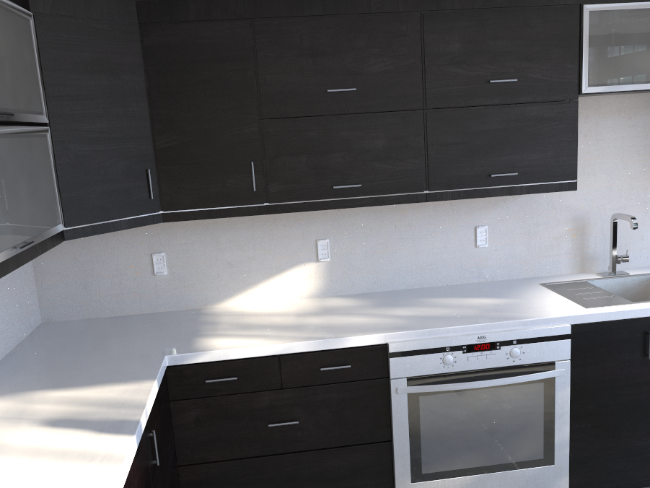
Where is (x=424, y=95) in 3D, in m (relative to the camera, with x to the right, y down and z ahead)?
(0.44, -0.65, 2.81)

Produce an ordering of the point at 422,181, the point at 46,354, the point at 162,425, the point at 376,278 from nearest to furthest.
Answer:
the point at 162,425
the point at 46,354
the point at 422,181
the point at 376,278

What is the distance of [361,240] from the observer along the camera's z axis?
127 inches

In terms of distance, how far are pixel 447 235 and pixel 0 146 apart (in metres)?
2.11

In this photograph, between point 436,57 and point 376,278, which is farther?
point 376,278

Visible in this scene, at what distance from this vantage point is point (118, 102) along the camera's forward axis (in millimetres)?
2576

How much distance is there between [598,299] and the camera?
2897 millimetres

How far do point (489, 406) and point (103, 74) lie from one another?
2072 millimetres

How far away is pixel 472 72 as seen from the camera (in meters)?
2.82

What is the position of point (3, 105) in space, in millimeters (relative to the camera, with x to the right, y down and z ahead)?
(-962, -415, 1936)

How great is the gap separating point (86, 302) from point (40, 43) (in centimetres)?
129

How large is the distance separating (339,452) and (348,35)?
5.79ft

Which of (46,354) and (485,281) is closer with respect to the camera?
(46,354)

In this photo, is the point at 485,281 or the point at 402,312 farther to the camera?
the point at 485,281

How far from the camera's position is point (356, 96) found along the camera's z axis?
278cm

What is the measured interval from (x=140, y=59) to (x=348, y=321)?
1.40m

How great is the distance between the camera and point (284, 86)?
8.97 feet

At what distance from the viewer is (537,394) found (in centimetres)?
272

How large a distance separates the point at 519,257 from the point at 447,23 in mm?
1264

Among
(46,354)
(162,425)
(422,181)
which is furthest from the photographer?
(422,181)

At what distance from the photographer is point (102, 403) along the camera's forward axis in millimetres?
2103

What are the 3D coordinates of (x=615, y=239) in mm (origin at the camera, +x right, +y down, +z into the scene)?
(1488, -24, 3265)

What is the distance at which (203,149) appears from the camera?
2739mm
